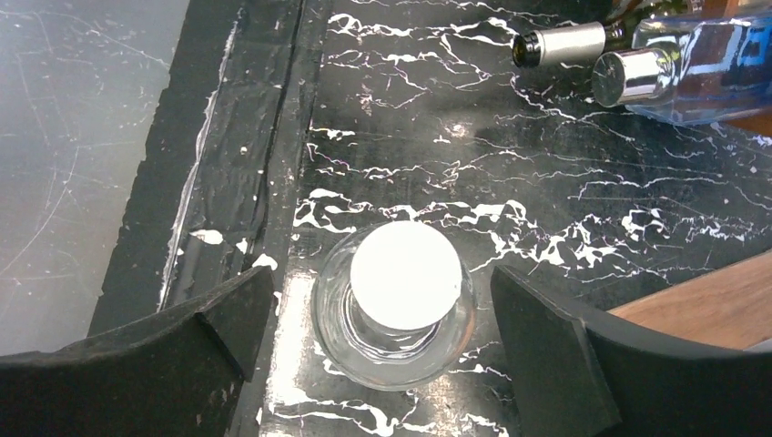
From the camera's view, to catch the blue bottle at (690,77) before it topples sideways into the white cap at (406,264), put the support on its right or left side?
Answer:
left
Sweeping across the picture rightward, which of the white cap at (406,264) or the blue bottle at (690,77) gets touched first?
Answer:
the white cap
